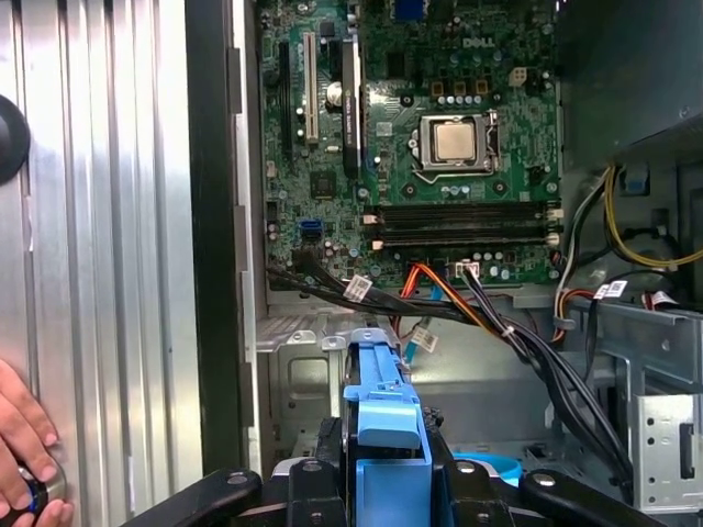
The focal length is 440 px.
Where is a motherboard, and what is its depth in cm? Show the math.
Location: (411, 150)
Opposite edges: (264, 145), (555, 139)
Size in pixels = sqrt((555 - 264)^2 + (145 - 139)^2) = 291 px
Actual size: about 24.2 cm
Distance = focal length * actual size / size in pixels = 440 * 24.2 / 291 = 36.6 cm
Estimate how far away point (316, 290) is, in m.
0.31
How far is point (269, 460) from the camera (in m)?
0.34
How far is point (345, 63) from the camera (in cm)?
29.2
